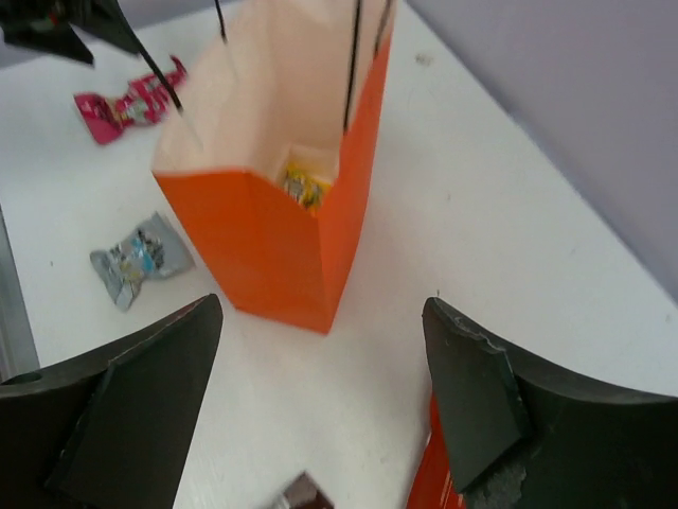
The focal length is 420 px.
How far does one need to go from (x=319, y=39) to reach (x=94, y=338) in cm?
39.6

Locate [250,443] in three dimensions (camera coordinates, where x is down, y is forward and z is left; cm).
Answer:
(18.9, 42.6, 9.2)

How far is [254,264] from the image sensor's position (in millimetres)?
342

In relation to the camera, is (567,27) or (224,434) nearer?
(224,434)

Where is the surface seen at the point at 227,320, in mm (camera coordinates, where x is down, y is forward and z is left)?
(69, 480, 130)

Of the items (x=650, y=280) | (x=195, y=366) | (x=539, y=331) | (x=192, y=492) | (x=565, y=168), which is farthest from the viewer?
(x=565, y=168)

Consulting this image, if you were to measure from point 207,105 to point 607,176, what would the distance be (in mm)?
506

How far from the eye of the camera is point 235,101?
0.349 m

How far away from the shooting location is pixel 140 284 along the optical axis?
0.493 meters

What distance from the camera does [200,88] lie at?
0.958 feet

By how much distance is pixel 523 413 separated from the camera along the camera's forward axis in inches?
2.77

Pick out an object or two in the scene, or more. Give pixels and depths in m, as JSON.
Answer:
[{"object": "yellow candy packet", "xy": [302, 189], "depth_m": 0.528}]

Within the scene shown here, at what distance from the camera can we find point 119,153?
1.879 ft

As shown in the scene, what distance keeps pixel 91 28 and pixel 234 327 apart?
1.060 feet

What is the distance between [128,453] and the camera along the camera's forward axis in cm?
8.5

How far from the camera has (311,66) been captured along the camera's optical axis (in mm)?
396

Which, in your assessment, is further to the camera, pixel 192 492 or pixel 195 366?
pixel 192 492

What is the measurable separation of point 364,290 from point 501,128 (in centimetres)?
33.8
